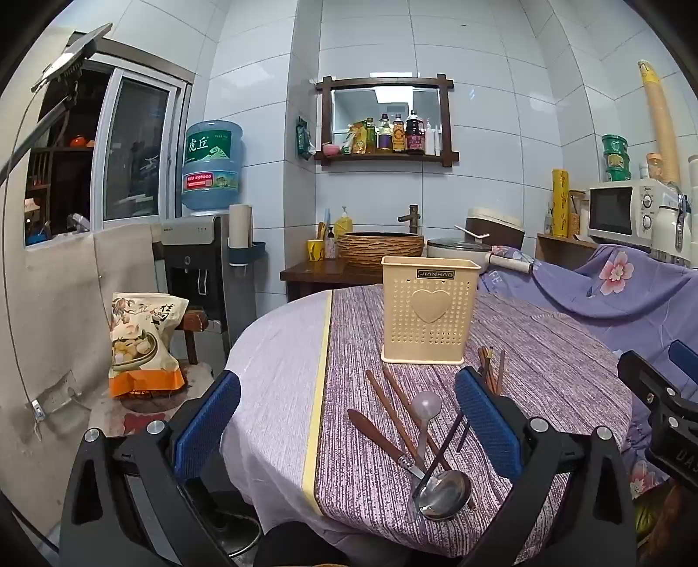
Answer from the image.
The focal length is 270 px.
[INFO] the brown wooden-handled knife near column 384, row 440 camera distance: 10 inches
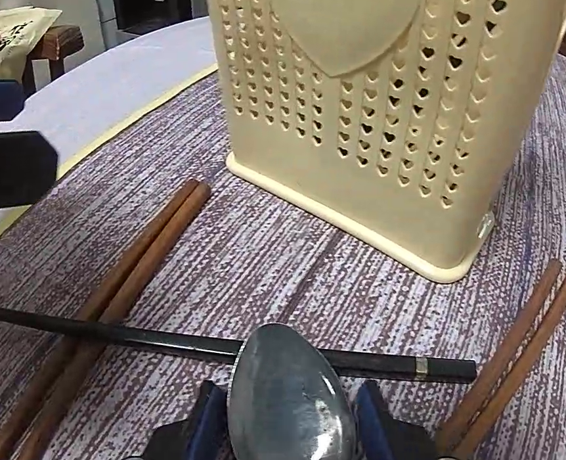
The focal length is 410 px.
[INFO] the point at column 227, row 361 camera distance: 5 inches
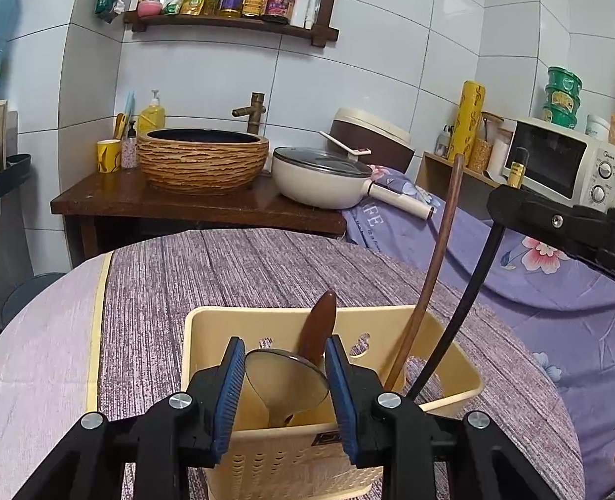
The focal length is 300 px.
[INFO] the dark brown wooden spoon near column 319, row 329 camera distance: 6 inches
